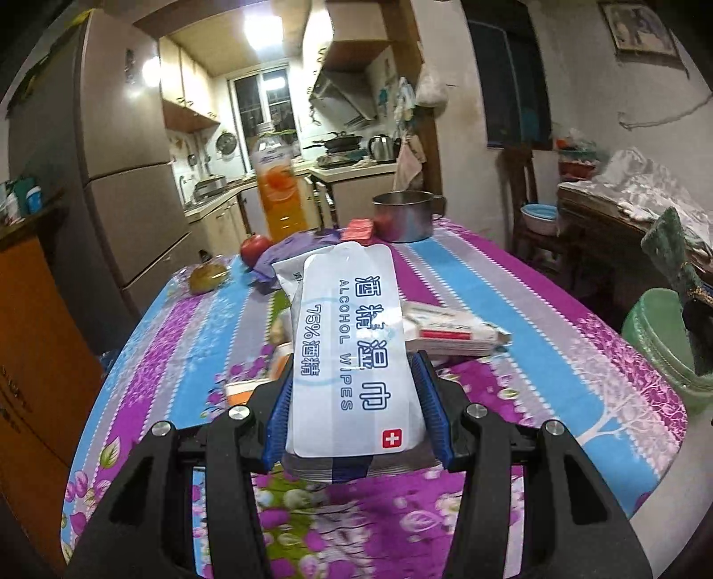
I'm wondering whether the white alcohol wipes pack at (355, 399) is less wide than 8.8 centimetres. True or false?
True.

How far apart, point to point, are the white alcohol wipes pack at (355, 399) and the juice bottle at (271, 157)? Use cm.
That's roughly 50.1 centimetres.

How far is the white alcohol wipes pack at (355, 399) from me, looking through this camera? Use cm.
Its depth is about 9.0 centimetres.

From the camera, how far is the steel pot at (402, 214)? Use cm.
The camera is 54.8 centimetres from the steel pot at (402, 214).

